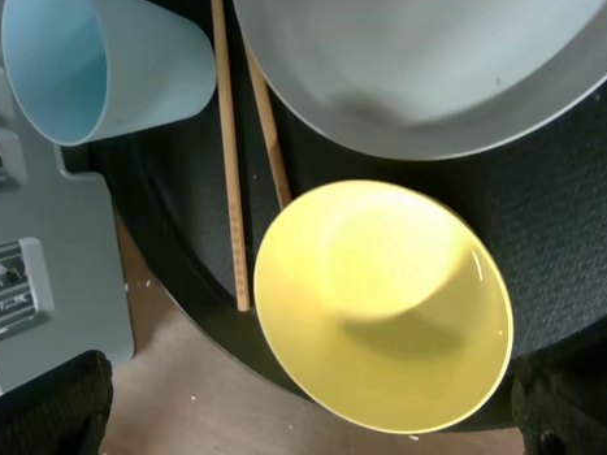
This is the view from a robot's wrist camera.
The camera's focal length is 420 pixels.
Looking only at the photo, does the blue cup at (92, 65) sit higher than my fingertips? yes
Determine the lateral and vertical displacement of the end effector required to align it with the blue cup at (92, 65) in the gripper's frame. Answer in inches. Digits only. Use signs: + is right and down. [-4.7, -2.1]
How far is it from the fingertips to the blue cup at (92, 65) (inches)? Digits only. 8.4
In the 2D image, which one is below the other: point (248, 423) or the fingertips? point (248, 423)
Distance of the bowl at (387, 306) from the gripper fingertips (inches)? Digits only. 5.6
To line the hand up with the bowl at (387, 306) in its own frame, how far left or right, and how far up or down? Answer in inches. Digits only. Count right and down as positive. [1.6, 2.6]
